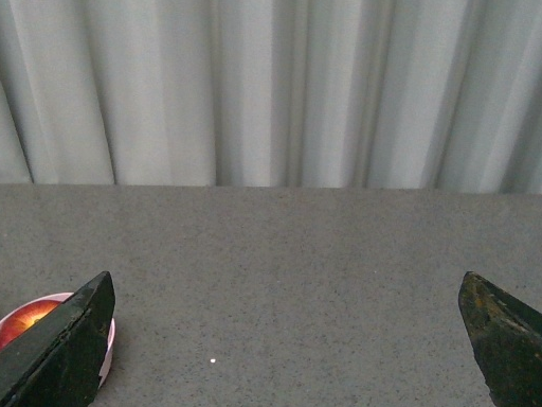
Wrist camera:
- Find the gripper displacement, left-right and up-down in the camera view, that aligns it with the apple.
(A) left by 224 millimeters / up by 249 millimeters (B) right by 224 millimeters / up by 249 millimeters (C) right by 224 millimeters / down by 249 millimeters (D) left by 224 millimeters / down by 249 millimeters
- D
- How much approach distance remains between the fingertips and the apple?
(A) 65 millimeters (B) 35 millimeters (C) 220 millimeters (D) 120 millimeters
- C
